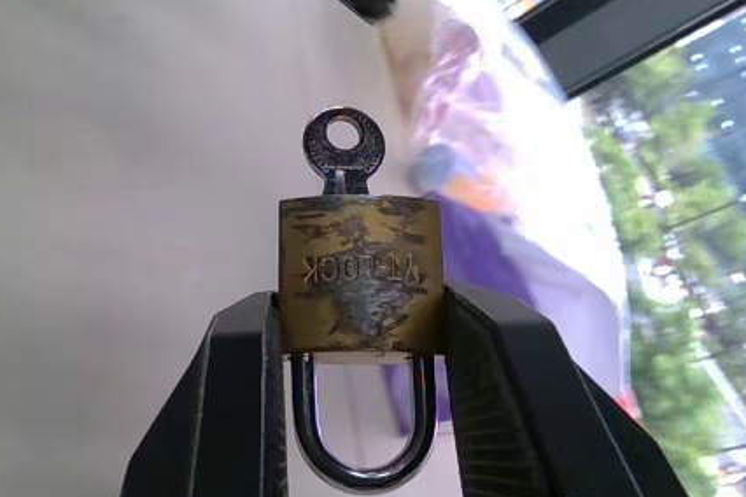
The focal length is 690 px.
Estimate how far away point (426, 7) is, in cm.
47.2
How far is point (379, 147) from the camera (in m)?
0.117
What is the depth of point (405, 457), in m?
0.100
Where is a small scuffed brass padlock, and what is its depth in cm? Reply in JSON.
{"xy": [359, 252], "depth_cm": 10.0}
